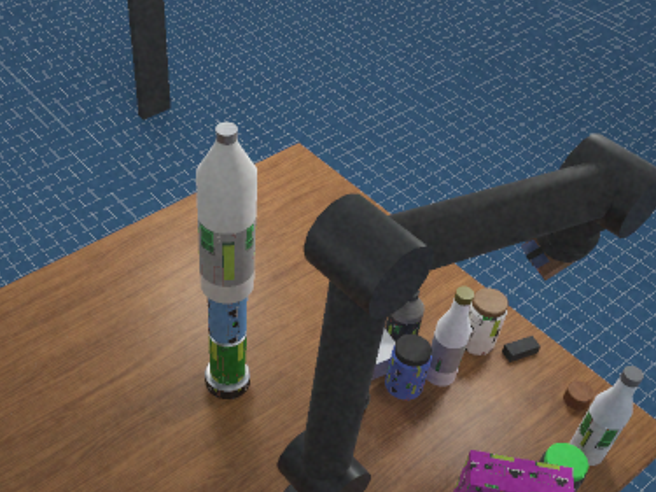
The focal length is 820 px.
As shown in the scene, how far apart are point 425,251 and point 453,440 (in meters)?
0.70

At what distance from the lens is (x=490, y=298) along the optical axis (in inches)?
61.52

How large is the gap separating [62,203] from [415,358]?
1758 millimetres

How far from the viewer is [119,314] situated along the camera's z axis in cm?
161.6

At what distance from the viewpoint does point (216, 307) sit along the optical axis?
1.32m

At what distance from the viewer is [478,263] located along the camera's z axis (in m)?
2.77

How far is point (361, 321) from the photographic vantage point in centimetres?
94.1

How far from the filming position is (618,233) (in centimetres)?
109.7

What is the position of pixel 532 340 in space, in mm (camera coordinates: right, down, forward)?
(395, 185, 1637)

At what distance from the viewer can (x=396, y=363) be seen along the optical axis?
147.5 centimetres

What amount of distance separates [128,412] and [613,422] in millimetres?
828

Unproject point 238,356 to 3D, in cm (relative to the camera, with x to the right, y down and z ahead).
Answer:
(-15.6, 19.4, 142.5)

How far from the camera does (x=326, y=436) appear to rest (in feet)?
3.64

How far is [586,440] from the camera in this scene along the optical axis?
1.44 m

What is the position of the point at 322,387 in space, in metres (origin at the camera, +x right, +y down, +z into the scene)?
(-0.007, 0.182, 1.049)
